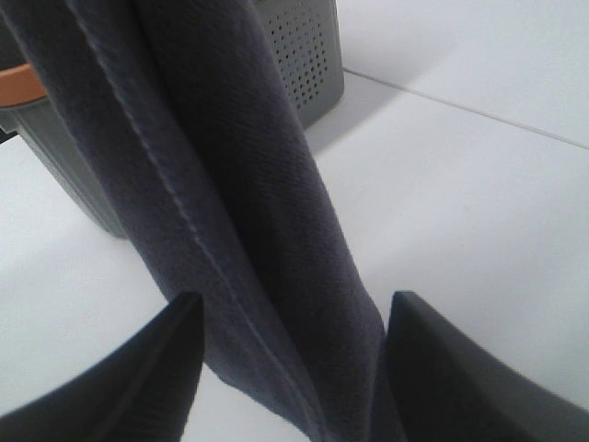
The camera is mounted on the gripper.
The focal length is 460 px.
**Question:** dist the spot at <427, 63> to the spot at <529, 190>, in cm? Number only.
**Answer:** 26.7

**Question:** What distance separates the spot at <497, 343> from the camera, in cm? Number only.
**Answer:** 31.5

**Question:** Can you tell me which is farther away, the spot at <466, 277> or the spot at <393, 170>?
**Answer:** spot at <393, 170>

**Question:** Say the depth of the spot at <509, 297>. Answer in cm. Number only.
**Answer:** 33.8

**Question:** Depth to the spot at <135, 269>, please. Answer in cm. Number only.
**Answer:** 45.4

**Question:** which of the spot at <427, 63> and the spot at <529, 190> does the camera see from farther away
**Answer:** spot at <427, 63>

